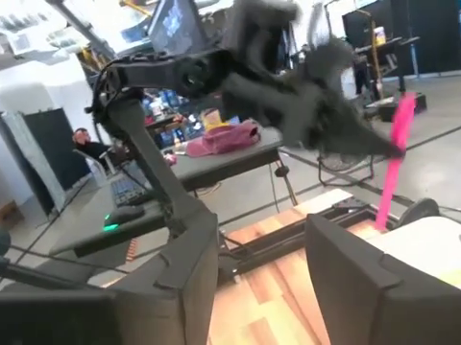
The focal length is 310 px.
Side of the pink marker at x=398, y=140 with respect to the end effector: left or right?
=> right
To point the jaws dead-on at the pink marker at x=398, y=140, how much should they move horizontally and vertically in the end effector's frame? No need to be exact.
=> right: 15 centimetres, down: 2 centimetres
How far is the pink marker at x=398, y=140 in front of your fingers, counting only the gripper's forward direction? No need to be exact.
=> about 20 centimetres
